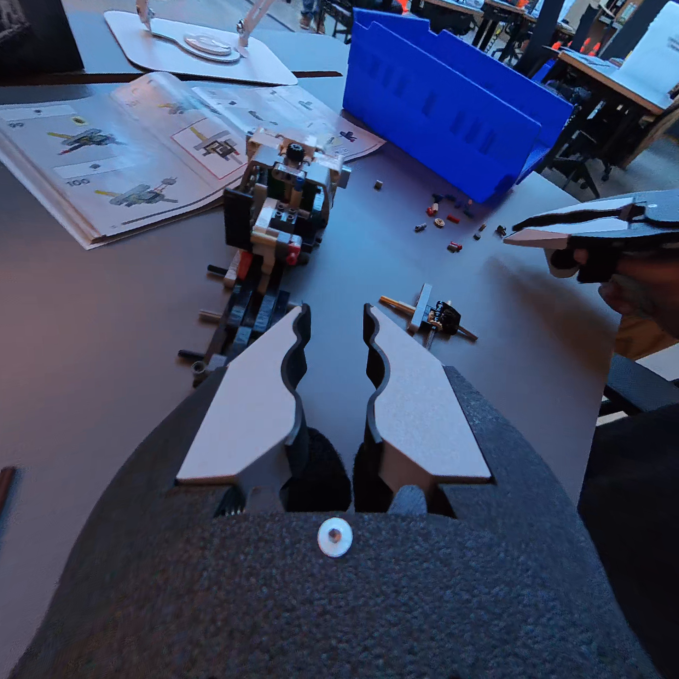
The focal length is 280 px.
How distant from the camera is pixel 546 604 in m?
0.043

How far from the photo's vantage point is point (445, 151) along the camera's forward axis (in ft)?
1.267

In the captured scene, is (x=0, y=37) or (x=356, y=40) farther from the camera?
(x=356, y=40)

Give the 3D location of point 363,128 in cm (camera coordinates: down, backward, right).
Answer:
(-31.5, -42.6, 3.5)

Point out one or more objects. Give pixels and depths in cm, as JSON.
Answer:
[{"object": "half-built truck", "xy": [273, 224], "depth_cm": 20.0}]

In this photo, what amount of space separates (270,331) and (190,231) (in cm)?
17.3

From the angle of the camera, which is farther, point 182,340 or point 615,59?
point 615,59

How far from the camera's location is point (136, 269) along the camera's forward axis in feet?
0.655

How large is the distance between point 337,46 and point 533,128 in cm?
53.5

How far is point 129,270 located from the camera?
0.649 feet

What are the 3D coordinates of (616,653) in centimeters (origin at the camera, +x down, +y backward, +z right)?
(4.5, -4.1, 4.0)

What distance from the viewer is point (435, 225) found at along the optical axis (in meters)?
0.339

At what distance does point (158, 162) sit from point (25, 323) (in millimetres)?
178

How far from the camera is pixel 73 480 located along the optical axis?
133 millimetres

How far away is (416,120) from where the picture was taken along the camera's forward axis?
38.7 centimetres

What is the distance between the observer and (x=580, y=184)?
9.472 ft

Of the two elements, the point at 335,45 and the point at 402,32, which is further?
the point at 335,45

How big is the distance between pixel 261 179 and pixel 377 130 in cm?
28.8
